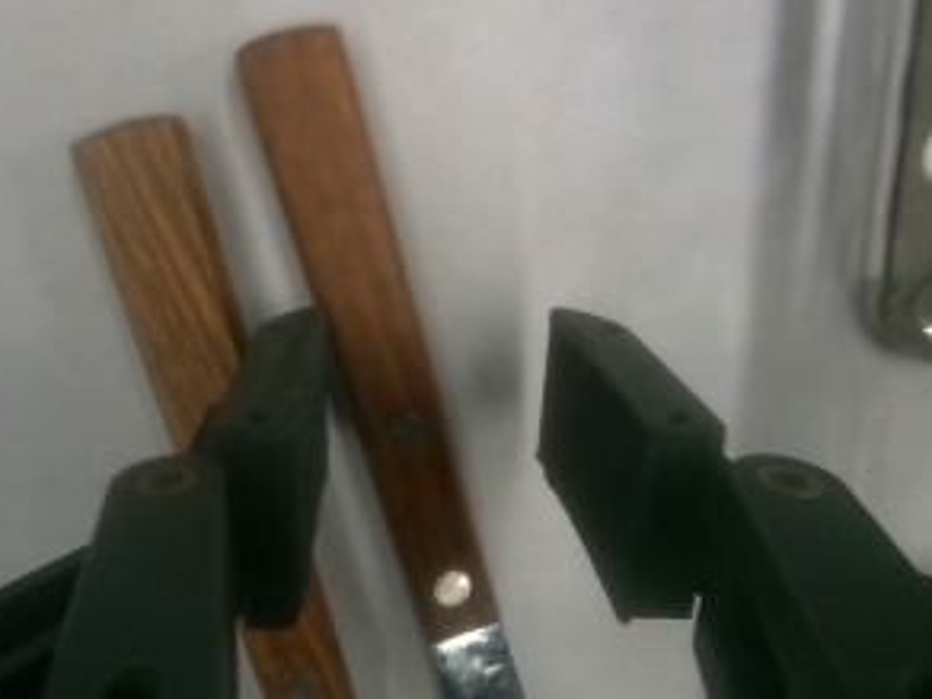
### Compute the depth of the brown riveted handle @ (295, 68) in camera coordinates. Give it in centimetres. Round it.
10cm.

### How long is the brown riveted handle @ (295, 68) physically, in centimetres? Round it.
10cm.

